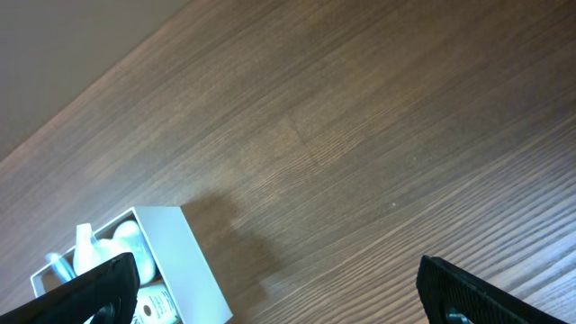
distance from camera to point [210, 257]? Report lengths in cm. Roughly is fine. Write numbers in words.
forty-four centimetres

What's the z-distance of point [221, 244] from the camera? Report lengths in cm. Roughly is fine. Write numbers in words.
forty-four centimetres

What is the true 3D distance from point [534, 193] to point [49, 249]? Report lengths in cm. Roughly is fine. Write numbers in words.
seventy-five centimetres

